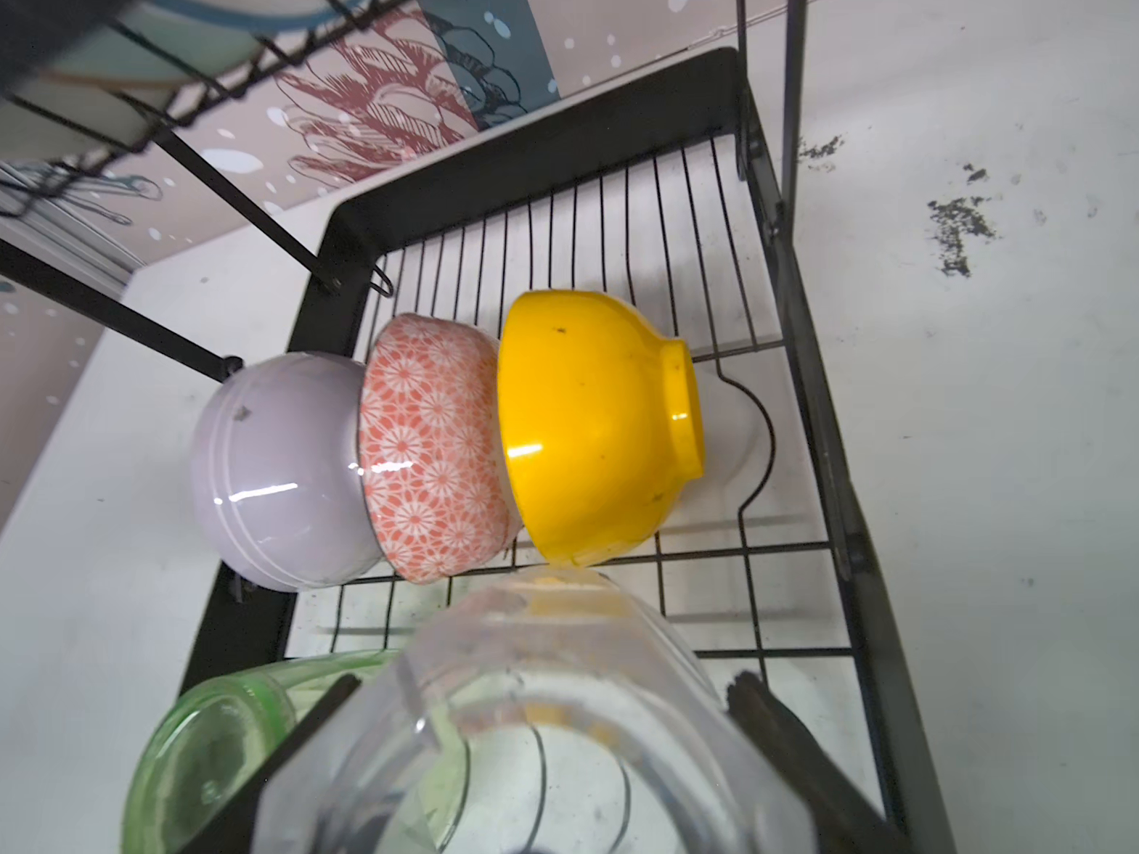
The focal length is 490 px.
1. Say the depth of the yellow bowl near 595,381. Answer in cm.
16.2 centimeters from the camera.
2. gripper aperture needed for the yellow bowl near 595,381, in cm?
Best guess: 6.9 centimeters.
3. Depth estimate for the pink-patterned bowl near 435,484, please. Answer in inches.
It's roughly 7.0 inches from the lens.
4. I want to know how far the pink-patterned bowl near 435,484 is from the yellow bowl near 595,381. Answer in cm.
I'd say 6.8 centimeters.
